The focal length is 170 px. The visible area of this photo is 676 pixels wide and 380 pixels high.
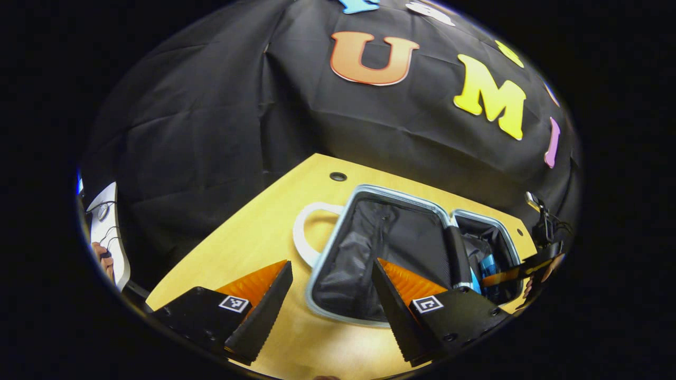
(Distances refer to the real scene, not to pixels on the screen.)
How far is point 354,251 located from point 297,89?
1.906ft

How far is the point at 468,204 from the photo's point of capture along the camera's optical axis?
47.4 cm

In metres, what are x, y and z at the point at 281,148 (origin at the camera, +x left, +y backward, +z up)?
(0.217, -0.610, 0.195)

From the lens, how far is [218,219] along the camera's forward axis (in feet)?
1.86

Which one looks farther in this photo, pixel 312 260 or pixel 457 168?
pixel 457 168

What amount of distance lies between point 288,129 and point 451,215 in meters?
0.60

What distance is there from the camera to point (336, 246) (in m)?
0.21

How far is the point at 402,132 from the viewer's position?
0.47m

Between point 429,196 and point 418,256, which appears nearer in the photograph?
point 418,256

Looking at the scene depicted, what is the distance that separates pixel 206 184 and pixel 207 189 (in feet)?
0.07

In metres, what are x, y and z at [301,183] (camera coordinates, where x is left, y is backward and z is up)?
(0.091, -0.416, 0.023)

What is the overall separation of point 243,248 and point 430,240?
32.2 cm

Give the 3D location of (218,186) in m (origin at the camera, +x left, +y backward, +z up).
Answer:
(0.443, -0.515, 0.023)

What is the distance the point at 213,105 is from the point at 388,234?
63.8 centimetres

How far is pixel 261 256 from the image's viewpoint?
0.717ft

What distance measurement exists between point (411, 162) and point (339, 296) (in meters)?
0.50

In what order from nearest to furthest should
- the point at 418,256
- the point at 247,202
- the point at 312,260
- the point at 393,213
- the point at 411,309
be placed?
1. the point at 411,309
2. the point at 312,260
3. the point at 418,256
4. the point at 393,213
5. the point at 247,202

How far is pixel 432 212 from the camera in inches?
12.66

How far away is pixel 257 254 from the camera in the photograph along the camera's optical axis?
221 millimetres

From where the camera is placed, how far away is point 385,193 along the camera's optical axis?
1.108 feet

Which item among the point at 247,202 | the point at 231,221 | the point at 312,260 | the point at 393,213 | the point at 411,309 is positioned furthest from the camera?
the point at 247,202

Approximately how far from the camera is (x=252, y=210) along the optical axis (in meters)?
0.30

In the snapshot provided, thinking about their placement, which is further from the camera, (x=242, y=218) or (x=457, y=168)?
(x=457, y=168)
